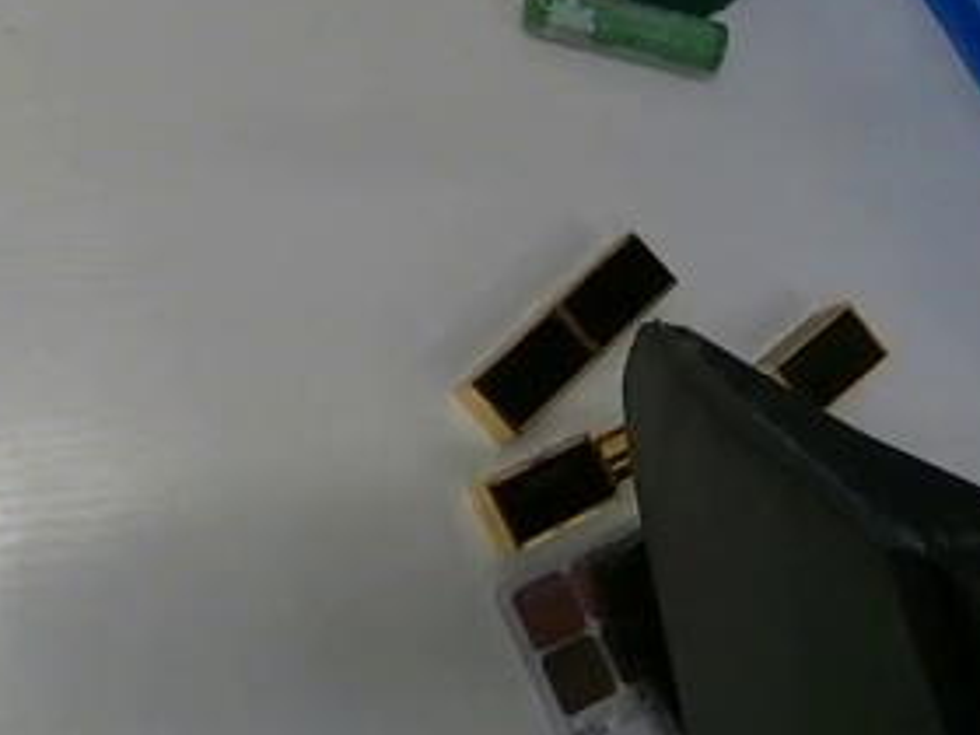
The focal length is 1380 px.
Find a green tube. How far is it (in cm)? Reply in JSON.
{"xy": [572, 19], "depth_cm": 45.8}
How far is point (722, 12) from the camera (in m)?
0.485
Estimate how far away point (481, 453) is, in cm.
43.2
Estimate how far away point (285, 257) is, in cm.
43.9
